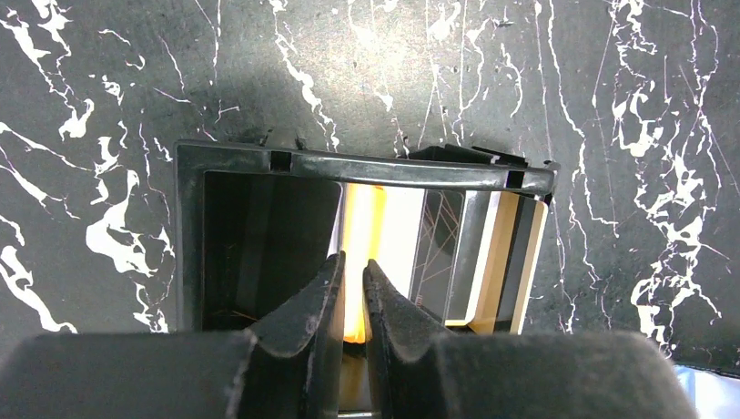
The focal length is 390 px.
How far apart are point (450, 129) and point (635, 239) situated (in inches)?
6.28

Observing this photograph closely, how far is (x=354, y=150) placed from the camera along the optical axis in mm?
217

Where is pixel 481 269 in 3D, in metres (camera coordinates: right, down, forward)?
(0.061, 0.032, 0.215)

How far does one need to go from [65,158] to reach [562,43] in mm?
270

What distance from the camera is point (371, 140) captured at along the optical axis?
217mm

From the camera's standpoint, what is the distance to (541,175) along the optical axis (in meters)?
0.156

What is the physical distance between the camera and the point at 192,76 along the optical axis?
19.0 centimetres

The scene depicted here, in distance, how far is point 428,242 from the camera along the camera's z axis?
20.1 centimetres

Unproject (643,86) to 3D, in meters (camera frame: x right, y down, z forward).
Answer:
(0.166, -0.074, 0.243)

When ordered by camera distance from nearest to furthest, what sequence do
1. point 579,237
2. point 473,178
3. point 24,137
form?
point 473,178 < point 24,137 < point 579,237

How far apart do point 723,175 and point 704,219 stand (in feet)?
0.105

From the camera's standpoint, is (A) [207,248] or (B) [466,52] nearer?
(A) [207,248]

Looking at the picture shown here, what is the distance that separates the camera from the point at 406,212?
194mm

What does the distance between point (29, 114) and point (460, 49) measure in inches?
8.52

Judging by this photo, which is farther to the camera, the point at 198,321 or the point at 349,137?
the point at 349,137

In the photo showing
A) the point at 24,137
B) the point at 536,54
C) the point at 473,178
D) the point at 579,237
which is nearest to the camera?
the point at 473,178

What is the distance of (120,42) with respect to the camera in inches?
7.09

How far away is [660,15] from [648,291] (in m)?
0.184

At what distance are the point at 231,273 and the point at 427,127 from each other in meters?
0.132

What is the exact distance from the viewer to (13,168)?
0.605 feet

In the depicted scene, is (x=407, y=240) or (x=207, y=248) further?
(x=407, y=240)

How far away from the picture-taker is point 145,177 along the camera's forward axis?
0.198 meters

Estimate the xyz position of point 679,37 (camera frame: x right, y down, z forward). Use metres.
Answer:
(0.184, -0.102, 0.239)
